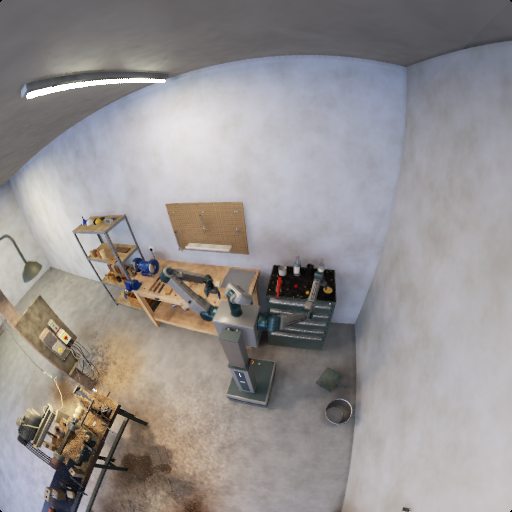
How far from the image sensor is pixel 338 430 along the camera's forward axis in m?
1.646

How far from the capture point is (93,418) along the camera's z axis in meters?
1.165

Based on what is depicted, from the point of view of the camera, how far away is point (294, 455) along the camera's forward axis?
59.01 inches

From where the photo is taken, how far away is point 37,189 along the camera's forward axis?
265.9 cm

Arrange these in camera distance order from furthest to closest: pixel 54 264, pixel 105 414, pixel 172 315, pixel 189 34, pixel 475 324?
pixel 54 264, pixel 172 315, pixel 105 414, pixel 189 34, pixel 475 324

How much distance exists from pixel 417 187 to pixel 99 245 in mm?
4267

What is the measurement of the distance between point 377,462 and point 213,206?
2677mm

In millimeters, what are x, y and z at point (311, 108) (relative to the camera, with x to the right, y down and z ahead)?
(422, -1122, 1352)

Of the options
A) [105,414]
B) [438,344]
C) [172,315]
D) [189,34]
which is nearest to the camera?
[189,34]

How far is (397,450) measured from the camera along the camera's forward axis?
748 mm

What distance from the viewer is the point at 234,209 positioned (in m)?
2.055

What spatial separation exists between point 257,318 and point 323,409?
5.041 ft

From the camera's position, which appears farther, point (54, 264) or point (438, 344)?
point (54, 264)

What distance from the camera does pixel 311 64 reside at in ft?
3.687

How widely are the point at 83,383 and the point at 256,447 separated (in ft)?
7.696

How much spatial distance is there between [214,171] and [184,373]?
2.360 meters

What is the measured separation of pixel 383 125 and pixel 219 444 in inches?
129.86

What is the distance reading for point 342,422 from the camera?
61.52 inches

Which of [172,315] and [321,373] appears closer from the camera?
[321,373]

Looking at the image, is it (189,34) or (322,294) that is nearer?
(189,34)

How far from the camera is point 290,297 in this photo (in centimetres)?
201.1

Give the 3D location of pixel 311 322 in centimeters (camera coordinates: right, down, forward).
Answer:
(57.5, 68.8, 212.8)

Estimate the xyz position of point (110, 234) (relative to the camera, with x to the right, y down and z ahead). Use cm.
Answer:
(-222.8, -32.9, 280.1)
